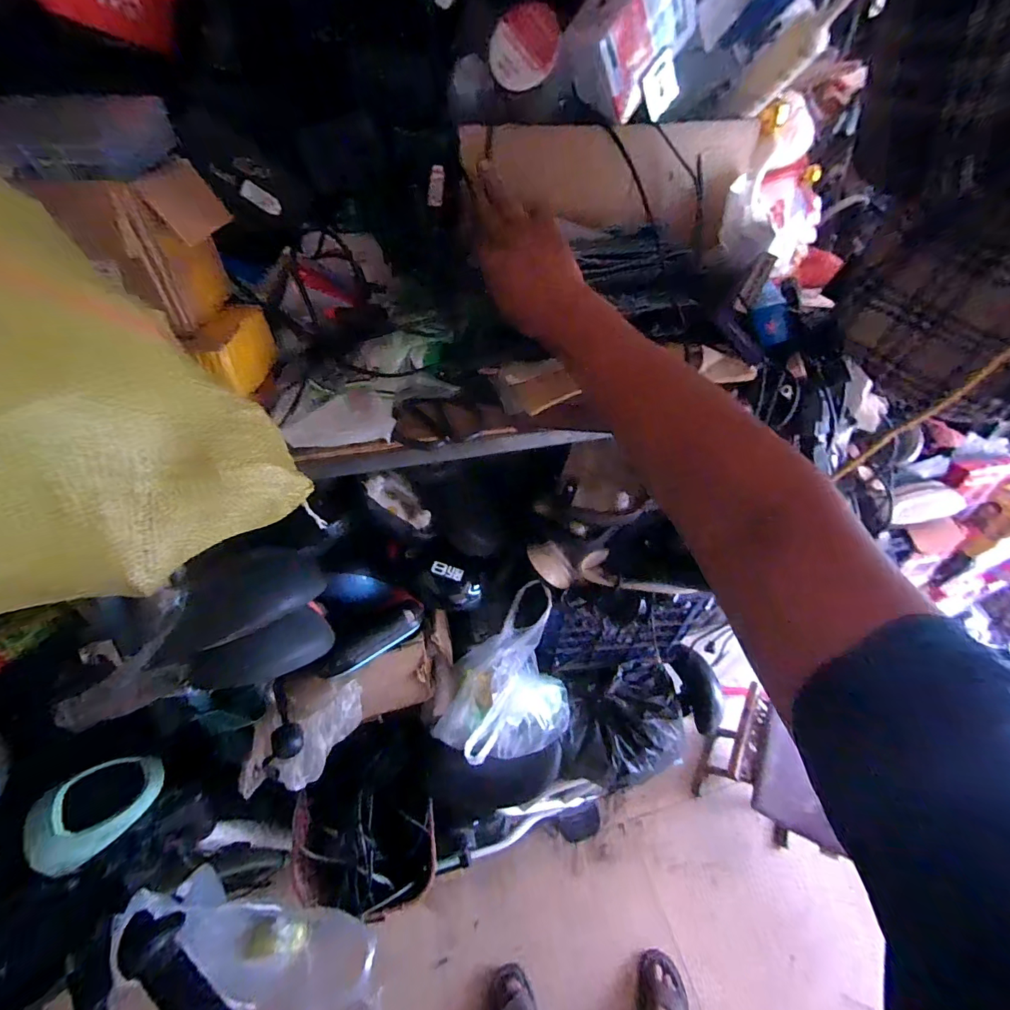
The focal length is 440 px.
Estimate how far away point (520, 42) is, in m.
0.40
